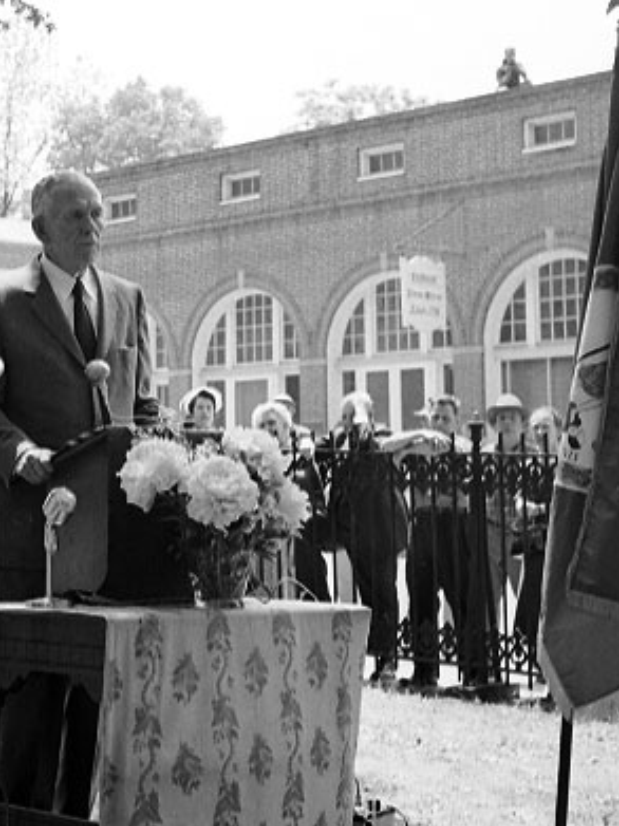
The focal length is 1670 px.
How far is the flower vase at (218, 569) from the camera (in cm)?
526.2
